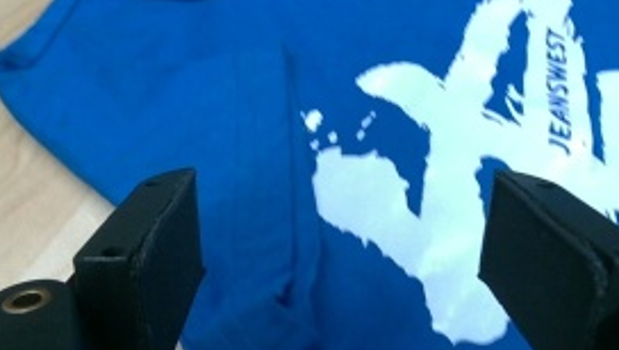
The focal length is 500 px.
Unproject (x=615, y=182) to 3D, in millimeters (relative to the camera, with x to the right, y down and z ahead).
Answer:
(103, 3, 167)

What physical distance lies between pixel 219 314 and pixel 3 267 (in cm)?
7.7

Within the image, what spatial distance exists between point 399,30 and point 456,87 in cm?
3.4

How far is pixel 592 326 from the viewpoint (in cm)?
7.2

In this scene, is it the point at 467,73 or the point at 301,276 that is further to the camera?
the point at 467,73

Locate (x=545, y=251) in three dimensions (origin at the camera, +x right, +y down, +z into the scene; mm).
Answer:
(40, 13, 84)

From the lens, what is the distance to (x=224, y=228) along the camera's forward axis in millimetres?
165

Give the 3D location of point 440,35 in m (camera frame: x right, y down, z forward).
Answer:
(0.051, -0.055, 0.198)

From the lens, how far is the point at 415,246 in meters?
0.16

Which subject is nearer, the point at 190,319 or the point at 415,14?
the point at 190,319

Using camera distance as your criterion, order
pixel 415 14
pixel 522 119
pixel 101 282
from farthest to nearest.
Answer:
pixel 415 14
pixel 522 119
pixel 101 282

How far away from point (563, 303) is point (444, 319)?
74mm

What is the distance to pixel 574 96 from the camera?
183 millimetres

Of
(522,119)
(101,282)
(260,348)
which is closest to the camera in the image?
(101,282)

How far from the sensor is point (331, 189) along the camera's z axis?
0.17 m

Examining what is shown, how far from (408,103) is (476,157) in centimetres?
3.2

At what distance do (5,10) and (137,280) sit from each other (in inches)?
7.92

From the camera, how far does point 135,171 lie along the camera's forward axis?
0.18 metres

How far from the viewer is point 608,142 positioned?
0.572 ft

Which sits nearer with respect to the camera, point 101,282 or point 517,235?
point 101,282

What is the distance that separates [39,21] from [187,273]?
0.543 ft

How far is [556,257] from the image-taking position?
0.08m

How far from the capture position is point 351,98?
185 millimetres
